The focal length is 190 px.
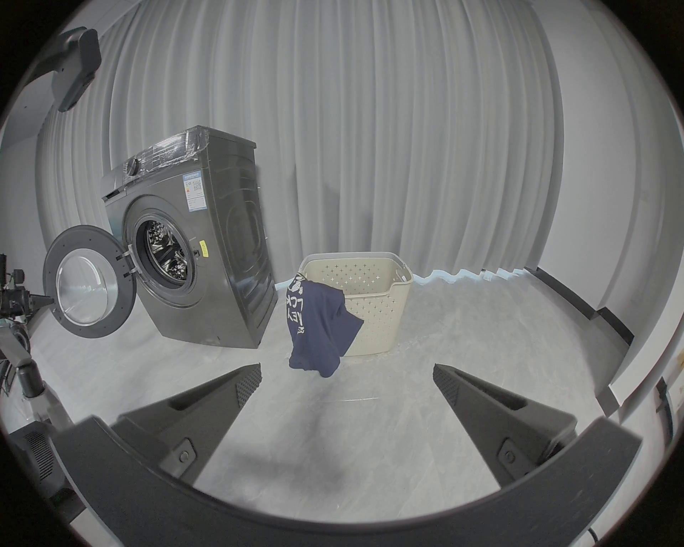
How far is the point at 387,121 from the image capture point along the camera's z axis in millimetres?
763

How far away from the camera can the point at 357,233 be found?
107.5 cm

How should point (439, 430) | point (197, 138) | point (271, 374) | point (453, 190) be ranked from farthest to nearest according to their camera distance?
point (453, 190) > point (271, 374) > point (439, 430) > point (197, 138)

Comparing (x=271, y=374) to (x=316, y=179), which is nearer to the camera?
(x=271, y=374)

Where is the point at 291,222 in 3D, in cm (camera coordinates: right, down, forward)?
(-30.3, -29.8, 105.3)

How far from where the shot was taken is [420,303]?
3.345 feet

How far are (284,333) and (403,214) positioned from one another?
2.977 ft

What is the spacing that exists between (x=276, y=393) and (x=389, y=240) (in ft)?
3.179

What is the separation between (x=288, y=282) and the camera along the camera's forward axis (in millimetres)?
1212

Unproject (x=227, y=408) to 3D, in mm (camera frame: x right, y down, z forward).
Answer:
(-51, 61, 62)

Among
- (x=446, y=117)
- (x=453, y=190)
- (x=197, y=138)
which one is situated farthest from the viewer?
(x=453, y=190)

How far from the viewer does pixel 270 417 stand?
0.487 meters

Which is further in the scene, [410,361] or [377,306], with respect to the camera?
[410,361]

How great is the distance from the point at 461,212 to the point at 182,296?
153.6 centimetres

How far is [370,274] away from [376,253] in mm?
96

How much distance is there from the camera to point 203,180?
400mm

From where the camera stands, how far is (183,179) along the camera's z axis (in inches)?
15.18

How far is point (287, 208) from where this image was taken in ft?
3.356

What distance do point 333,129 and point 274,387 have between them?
1185 millimetres

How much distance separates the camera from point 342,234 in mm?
1037

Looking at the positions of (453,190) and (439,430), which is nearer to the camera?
(439,430)

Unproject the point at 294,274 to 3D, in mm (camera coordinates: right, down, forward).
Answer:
(-320, 9, 1221)

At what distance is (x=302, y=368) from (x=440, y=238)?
3.562 ft
